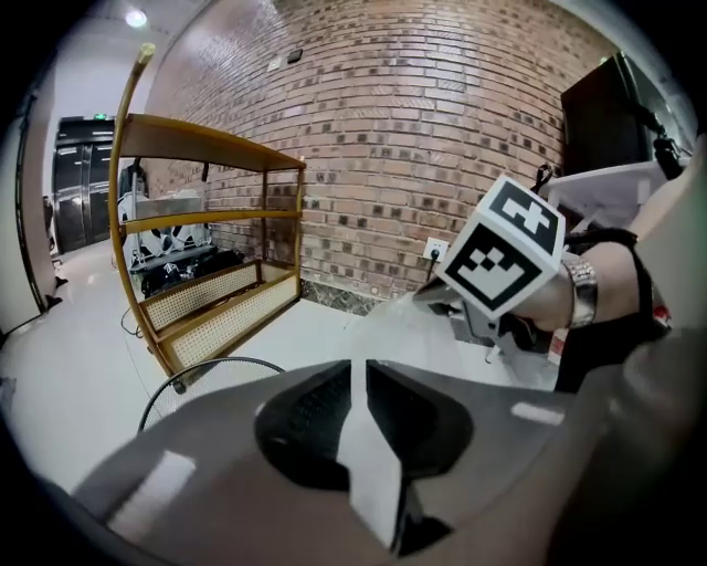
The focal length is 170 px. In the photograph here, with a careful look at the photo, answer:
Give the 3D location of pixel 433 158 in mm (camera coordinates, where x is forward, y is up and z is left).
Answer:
(523, 466, -287)

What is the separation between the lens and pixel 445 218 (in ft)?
1.930

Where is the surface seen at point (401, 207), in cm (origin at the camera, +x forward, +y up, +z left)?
(62.4, 29.4, -17.3)

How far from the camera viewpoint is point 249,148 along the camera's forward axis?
37.1cm

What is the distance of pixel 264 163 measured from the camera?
0.534 m

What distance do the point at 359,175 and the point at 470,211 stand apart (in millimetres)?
465

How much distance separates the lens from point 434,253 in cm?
63.6

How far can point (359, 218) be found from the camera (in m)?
0.688

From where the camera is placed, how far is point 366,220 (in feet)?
2.244

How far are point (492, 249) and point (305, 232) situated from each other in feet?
2.642

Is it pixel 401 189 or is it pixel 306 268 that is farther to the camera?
pixel 306 268

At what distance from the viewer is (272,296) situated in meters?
0.641

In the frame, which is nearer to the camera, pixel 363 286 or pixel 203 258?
pixel 363 286

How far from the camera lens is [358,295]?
0.794 metres

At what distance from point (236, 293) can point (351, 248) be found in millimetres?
632

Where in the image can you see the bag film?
(372, 442)

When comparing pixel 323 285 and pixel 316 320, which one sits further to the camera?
pixel 323 285

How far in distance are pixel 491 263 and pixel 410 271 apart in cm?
62.2
